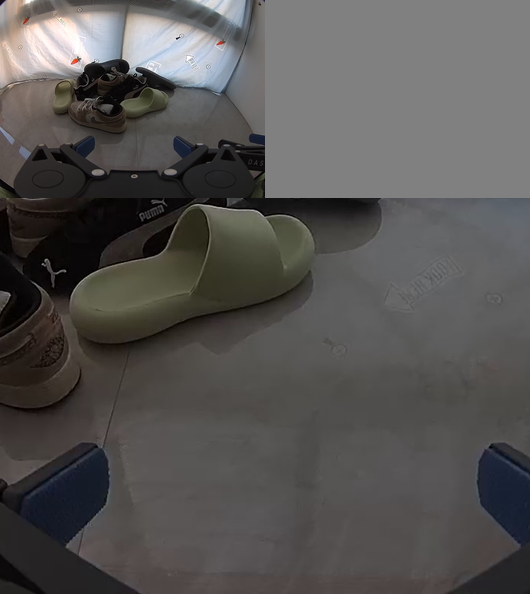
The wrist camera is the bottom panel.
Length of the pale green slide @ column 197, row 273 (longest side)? 25.3 cm
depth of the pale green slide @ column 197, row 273 55.5 cm
